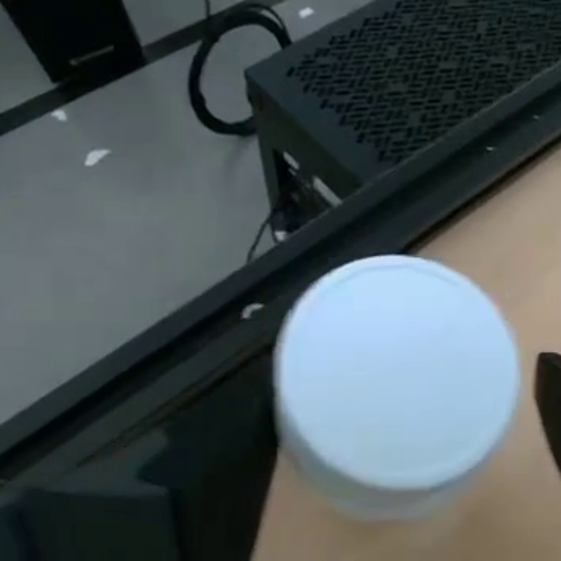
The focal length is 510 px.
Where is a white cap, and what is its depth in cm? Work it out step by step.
Position in the image: (399, 381)
Endpoints: (306, 479), (474, 283)
Size in the image = √((474 − 306)² + (479 − 283)²) = 258 px
Real size ≈ 4.0 cm
Depth = focal length × real size ÷ size in the image = 510 × 4.0 ÷ 258 = 7.9 cm
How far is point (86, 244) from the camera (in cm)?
103.1
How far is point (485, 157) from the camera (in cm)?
15.9
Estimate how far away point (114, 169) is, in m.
1.114
